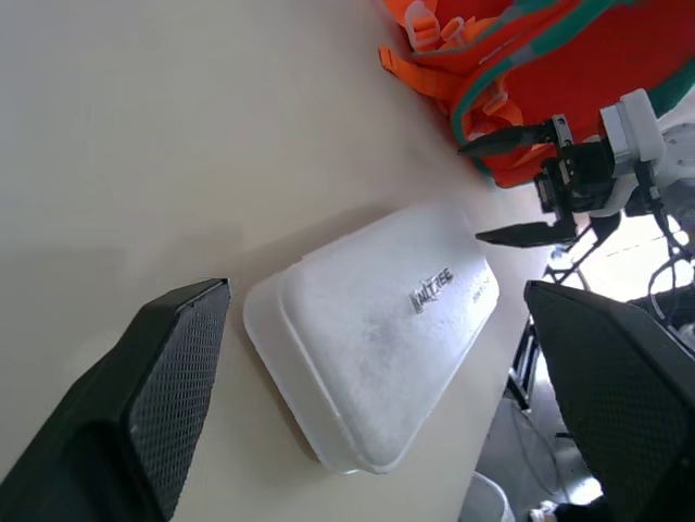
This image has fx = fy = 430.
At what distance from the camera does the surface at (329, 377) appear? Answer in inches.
6 in.
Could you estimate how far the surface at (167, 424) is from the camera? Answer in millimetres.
Depth: 67 mm.
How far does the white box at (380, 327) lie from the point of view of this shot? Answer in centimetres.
19 cm or so.
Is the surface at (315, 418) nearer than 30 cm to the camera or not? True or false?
true
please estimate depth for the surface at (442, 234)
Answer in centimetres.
Roughly 28 cm.
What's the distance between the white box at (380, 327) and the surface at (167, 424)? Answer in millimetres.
Close to 127 mm.
